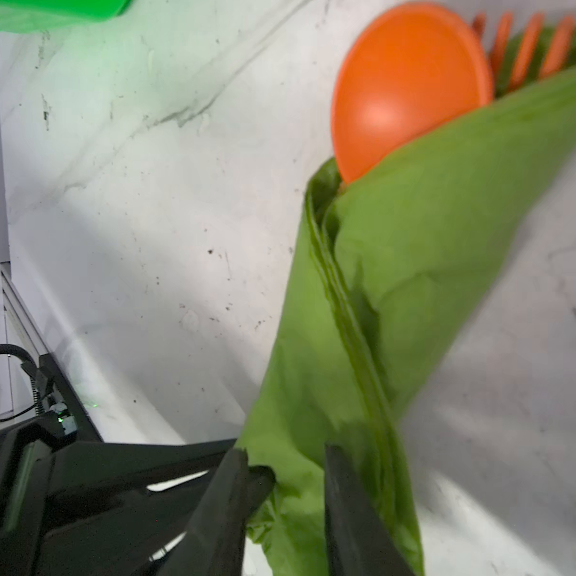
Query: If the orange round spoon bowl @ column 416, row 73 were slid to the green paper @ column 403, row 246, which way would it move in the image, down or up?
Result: Down.
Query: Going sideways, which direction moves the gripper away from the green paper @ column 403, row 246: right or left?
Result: Left.
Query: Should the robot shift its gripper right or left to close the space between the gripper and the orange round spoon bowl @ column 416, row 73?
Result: Right.
